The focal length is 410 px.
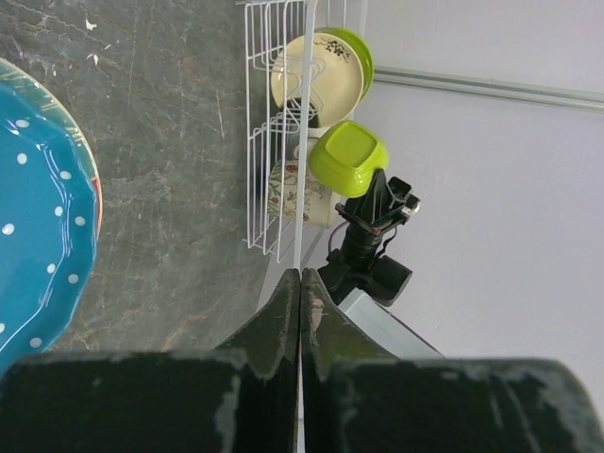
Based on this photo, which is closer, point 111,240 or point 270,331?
point 270,331

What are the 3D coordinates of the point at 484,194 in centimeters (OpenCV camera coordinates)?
(38.3, -6.6, 84.8)

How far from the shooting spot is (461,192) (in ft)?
2.819

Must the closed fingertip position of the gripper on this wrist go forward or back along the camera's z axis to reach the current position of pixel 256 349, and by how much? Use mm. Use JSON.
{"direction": "back", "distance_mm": 71}

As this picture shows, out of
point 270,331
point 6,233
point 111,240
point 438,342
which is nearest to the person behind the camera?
point 270,331

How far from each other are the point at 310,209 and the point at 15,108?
46.4 centimetres

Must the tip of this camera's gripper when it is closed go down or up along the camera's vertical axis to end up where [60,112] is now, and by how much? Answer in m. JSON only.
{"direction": "up", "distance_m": 0.097}

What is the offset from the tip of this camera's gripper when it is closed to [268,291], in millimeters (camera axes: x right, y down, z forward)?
(-70, 118, 718)

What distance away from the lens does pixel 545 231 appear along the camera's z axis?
0.804 m

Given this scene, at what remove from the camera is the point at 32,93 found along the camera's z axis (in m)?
0.259

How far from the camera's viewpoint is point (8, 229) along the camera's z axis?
0.868ft

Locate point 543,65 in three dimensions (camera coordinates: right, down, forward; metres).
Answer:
(0.500, -0.333, 0.833)

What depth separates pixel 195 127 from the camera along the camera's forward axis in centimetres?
49.2

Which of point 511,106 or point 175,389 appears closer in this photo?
point 175,389

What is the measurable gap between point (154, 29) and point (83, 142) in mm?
153

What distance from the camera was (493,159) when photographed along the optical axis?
858mm

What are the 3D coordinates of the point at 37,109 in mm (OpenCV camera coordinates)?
(-169, -75, 259)

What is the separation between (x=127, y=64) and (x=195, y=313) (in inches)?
14.04

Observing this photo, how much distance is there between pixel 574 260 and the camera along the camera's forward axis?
2.560 feet

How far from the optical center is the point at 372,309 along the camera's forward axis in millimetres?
607

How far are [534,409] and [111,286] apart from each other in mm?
435

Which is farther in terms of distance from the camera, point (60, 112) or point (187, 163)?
point (187, 163)

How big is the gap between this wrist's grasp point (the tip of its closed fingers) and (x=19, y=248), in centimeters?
22.7

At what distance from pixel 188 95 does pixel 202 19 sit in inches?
3.38

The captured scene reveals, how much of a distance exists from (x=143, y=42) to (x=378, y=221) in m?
0.373

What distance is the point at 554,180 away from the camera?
0.819 m

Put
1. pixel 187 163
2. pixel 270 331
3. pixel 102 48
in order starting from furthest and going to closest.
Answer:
pixel 187 163 > pixel 102 48 > pixel 270 331
